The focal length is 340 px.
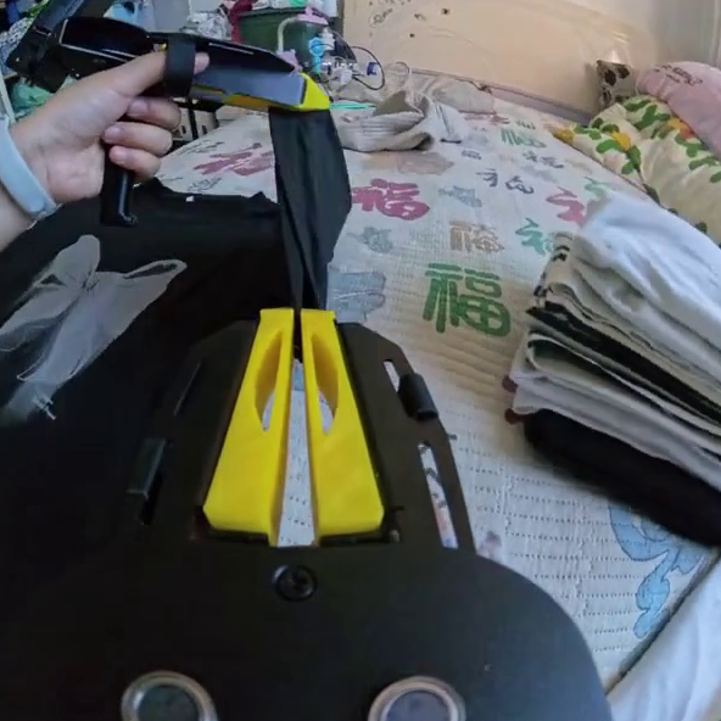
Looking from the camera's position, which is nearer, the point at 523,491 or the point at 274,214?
the point at 523,491

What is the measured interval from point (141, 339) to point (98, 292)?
0.12 meters

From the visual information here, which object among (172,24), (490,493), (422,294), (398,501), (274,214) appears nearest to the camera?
(398,501)

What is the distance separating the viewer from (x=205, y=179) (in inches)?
19.99

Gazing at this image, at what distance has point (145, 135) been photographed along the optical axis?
0.527ft

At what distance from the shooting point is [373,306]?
1.086ft

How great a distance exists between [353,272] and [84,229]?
43.5 centimetres

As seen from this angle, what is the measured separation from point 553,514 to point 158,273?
1.456 ft

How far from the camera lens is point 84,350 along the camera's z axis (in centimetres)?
26.6

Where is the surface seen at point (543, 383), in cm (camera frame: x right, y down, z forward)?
(13.9, 1.9, 24.2)

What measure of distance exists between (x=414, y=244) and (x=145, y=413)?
0.35m

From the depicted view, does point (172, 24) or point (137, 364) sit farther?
point (172, 24)

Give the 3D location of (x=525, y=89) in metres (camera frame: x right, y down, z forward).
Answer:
(0.930, -1.340, 1.326)

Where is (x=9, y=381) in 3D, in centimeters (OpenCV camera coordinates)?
(-34.9, 3.5, 22.5)

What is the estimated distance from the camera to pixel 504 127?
91.2cm

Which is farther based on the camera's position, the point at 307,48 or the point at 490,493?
the point at 307,48

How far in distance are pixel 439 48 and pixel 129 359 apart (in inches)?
78.02

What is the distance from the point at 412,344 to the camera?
1.004 ft

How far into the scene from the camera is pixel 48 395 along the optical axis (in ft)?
0.75

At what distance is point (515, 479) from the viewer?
0.785 ft

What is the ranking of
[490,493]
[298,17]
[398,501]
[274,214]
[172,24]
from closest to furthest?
1. [398,501]
2. [490,493]
3. [274,214]
4. [298,17]
5. [172,24]

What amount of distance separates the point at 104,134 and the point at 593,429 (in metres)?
0.40

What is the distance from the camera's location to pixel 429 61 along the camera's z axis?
4.381 feet
